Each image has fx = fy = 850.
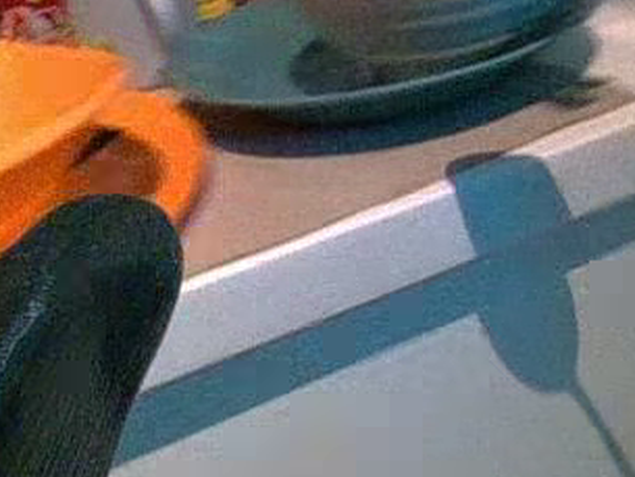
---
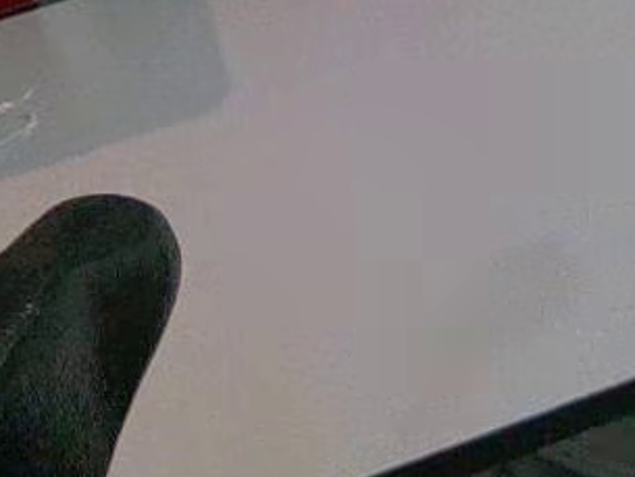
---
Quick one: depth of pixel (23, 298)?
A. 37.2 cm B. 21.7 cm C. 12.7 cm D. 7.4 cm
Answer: D.
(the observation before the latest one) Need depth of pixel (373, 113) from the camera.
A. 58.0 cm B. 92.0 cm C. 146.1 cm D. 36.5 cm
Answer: D.
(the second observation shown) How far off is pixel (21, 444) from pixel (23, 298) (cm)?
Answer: 1.2 cm.
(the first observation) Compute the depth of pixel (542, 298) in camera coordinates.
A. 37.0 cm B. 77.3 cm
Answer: A.
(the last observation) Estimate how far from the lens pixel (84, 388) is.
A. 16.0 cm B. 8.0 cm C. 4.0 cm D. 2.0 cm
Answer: B.
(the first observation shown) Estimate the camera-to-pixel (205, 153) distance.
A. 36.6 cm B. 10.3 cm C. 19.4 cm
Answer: A.
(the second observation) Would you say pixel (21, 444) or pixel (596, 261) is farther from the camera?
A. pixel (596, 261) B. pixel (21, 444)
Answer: A.
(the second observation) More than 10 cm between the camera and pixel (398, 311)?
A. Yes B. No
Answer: A.
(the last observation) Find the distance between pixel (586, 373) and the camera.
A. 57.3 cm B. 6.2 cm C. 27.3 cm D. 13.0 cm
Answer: C.
